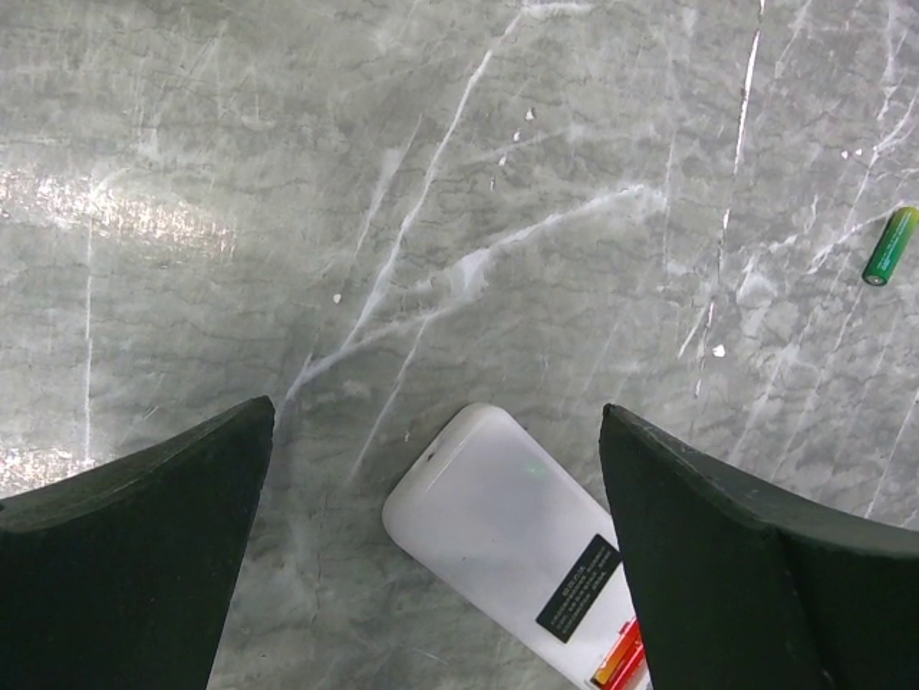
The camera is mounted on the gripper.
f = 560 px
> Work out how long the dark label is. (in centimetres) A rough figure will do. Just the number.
4
